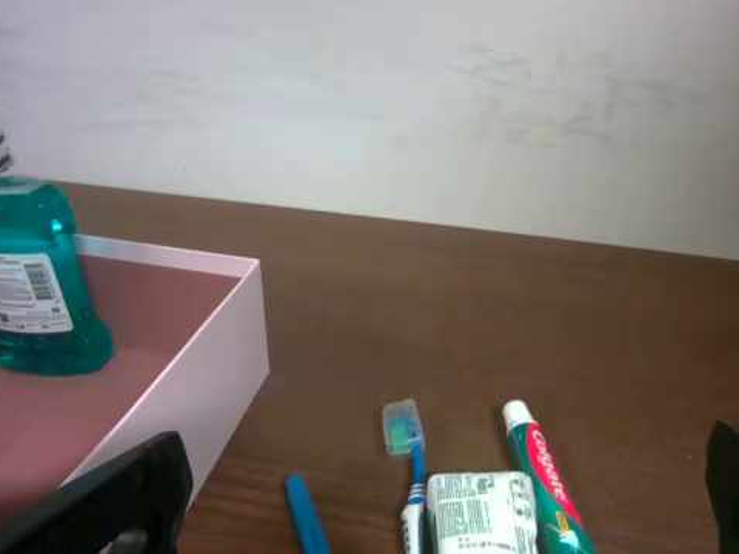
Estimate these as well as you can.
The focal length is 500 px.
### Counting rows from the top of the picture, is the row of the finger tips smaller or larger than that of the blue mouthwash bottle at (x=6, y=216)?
larger

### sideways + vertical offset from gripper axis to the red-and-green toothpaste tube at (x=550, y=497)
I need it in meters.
right 0.065m, down 0.149m

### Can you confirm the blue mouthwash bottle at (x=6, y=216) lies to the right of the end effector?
no

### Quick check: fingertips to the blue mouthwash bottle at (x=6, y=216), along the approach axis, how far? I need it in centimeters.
19.1cm

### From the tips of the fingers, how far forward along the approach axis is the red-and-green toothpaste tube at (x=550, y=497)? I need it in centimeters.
12.2cm

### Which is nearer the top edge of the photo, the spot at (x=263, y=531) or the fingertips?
the fingertips

